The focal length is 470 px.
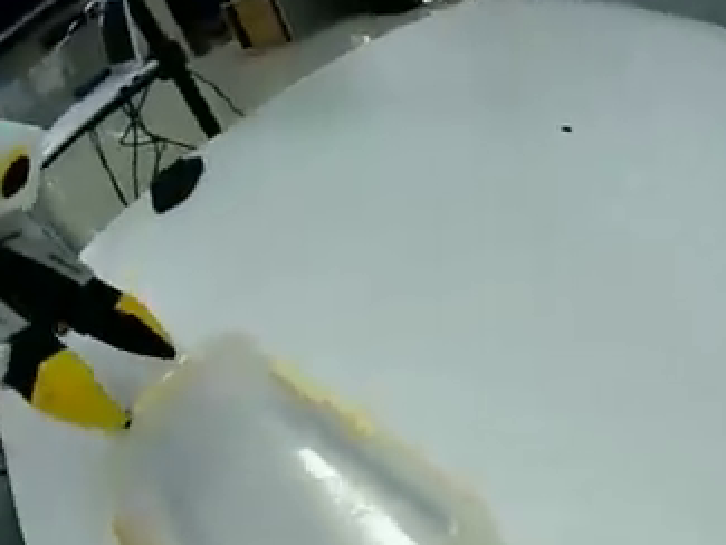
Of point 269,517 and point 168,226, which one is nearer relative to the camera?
point 269,517

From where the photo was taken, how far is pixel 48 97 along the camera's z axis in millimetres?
4626

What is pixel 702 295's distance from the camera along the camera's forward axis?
23.8cm

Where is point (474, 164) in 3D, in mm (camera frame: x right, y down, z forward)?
(97, -99, 404)

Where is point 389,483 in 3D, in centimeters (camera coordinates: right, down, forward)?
(1.3, 10.6, 22.0)

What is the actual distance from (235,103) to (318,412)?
346.4cm

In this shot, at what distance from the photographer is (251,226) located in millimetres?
445

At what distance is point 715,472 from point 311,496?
0.697ft

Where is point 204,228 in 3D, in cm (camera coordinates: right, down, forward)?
(-16.6, -5.1, 47.9)

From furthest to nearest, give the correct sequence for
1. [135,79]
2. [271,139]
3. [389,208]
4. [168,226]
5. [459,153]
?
[135,79], [271,139], [168,226], [459,153], [389,208]

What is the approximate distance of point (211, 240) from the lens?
0.457 metres

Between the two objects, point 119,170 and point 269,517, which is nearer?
point 269,517

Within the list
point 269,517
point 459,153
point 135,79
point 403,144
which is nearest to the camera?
point 269,517

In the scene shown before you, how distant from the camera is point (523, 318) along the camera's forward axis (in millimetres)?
269

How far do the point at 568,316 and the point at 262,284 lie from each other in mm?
231

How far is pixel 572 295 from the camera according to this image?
0.269 meters

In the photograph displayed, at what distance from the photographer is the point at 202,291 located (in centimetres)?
39.8

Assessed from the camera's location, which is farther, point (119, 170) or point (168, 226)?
point (119, 170)

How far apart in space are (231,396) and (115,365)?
15.1 centimetres

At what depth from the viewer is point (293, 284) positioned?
35.9 centimetres

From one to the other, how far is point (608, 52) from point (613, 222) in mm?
395

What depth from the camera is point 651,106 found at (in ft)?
1.349

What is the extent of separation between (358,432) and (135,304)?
0.152 metres
